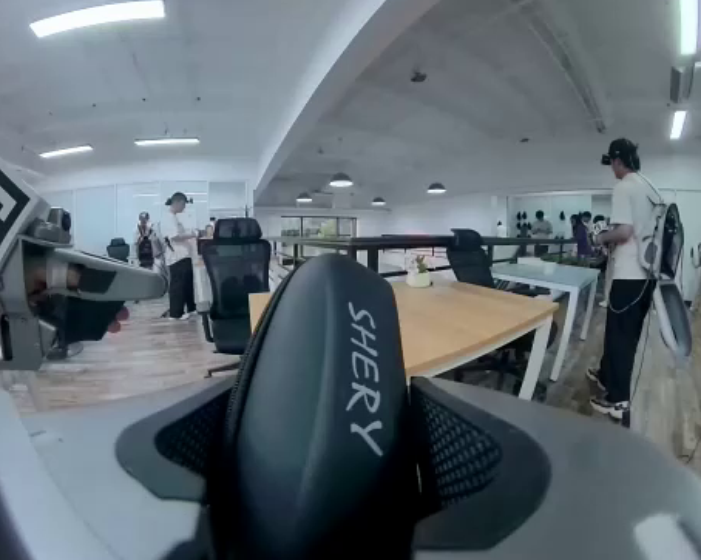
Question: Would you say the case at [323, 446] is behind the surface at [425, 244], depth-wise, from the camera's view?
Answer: no

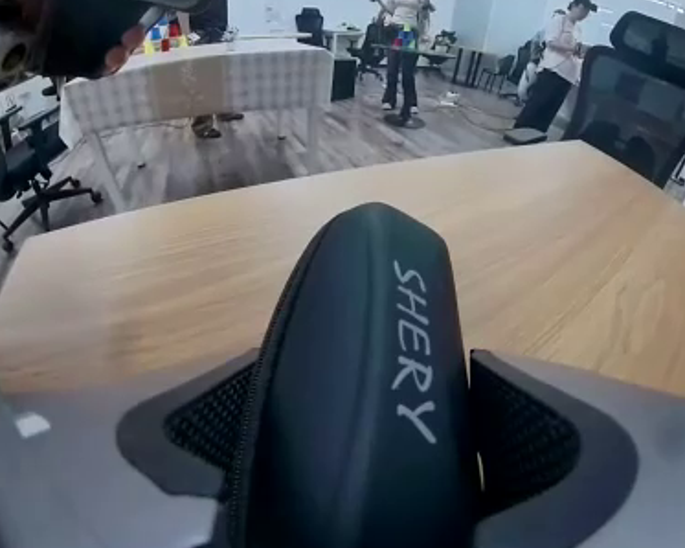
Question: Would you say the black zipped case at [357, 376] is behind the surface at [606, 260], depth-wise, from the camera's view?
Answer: no

